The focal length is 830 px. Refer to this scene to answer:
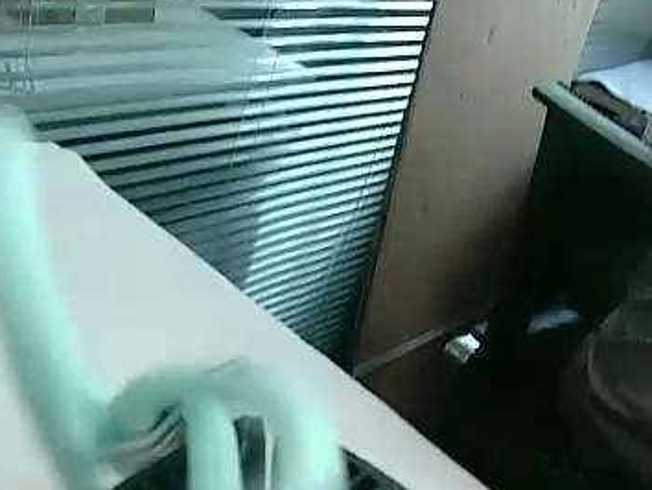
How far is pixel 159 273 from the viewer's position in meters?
0.653

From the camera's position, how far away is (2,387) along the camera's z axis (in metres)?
0.512

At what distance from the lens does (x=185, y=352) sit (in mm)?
581

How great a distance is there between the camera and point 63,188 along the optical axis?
0.719 metres

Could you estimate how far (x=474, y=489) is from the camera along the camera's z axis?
0.540 metres

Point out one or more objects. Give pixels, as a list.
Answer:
- strap (220, 448)

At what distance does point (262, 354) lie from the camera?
1.970ft

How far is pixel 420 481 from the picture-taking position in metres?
0.533
